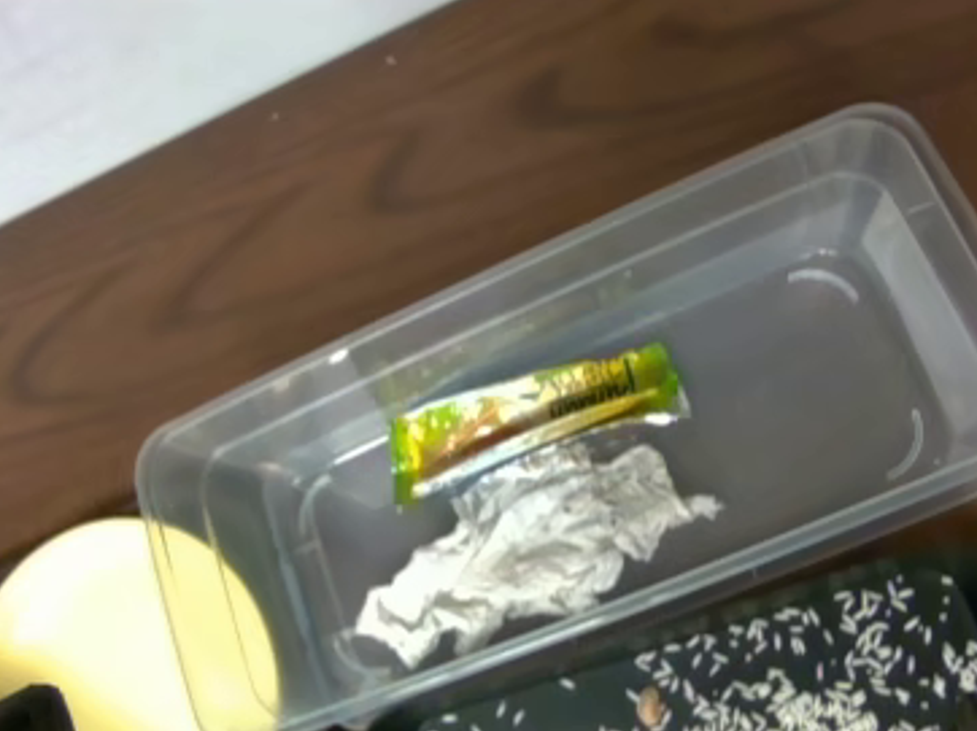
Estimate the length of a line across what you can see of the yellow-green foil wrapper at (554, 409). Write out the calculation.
Actual size ≈ 13.4 cm
Edges: (393, 461), (675, 371)
Size in pixels = √((675 − 393)² + (461 − 371)²) = 296 px
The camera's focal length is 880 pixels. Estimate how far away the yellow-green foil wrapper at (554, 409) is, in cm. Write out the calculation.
Distance from the camera = focal length × actual size ÷ size in pixels = 880 × 13.4 ÷ 296 = 39.8 cm
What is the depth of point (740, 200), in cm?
33.4
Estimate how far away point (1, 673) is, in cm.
45.7
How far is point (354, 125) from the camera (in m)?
0.476
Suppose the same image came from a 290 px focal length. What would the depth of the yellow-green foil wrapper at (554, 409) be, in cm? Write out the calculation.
Distance from the camera = focal length × actual size ÷ size in pixels = 290 × 13.4 ÷ 296 = 13.1 cm
